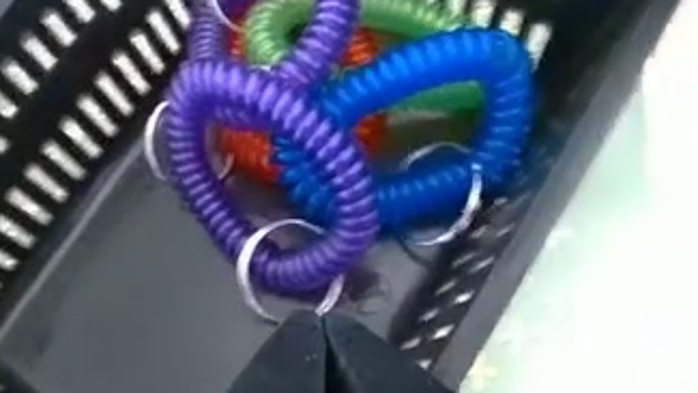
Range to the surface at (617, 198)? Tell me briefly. Close to 19 cm.
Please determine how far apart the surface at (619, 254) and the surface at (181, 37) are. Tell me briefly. ~13 cm
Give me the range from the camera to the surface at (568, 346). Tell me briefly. Approximately 18 cm.
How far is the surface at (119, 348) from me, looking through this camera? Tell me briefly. Looks like 17 cm.
